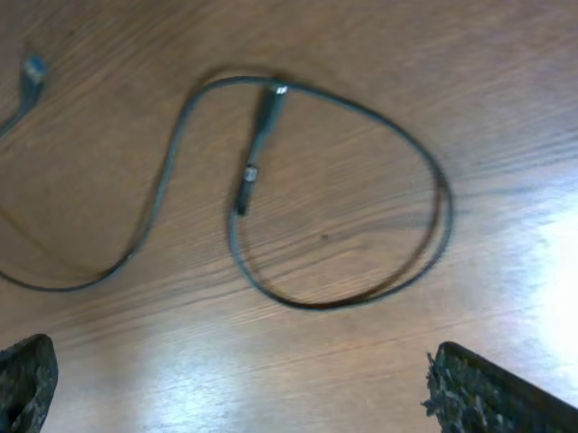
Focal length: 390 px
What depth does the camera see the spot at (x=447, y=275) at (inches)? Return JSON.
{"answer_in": 10.2}
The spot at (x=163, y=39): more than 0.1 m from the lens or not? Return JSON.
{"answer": true}
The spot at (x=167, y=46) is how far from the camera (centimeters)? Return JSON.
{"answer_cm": 23.4}
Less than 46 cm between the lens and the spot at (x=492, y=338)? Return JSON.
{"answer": true}
